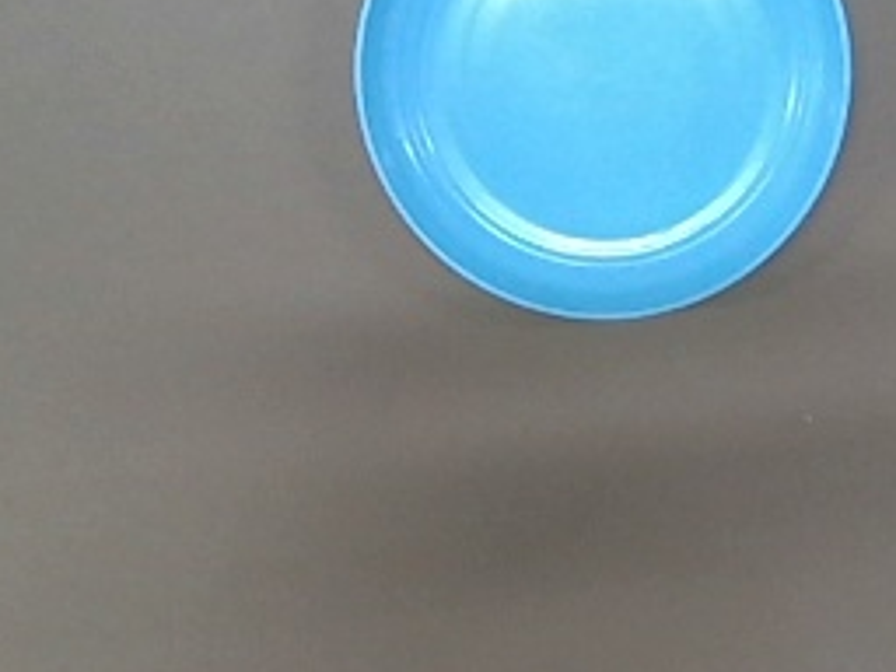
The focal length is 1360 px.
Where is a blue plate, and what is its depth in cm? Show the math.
Pixel: (600, 36)
Edges: (355, 71), (848, 71)
Apparent size = 848 - 355 = 493 px
True size: about 19.7 cm
Depth = focal length * true size / apparent size = 1360 * 19.7 / 493 = 54.3 cm
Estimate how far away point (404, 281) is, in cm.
58.2
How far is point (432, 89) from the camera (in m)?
0.56
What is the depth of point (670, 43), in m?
0.56
